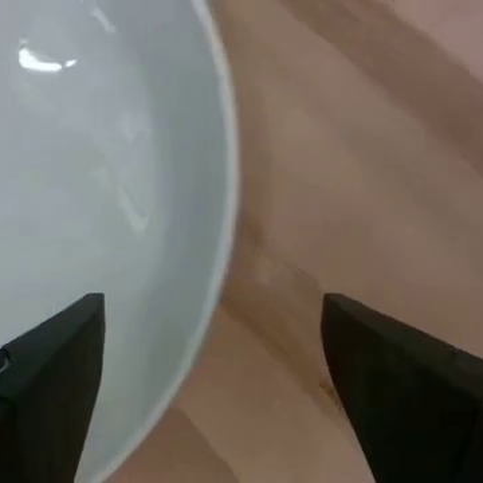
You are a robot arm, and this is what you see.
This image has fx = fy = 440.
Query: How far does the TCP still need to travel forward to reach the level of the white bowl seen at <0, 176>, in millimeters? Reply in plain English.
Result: Counting only the direction the gripper points, the white bowl seen at <0, 176> is ahead of the jaw tips by 57mm.
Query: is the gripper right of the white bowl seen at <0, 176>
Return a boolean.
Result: true
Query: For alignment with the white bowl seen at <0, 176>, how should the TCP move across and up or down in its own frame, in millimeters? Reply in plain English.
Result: Aligning the claw with the white bowl seen at <0, 176> in the gripper frame takes 77mm to the left and 23mm up.
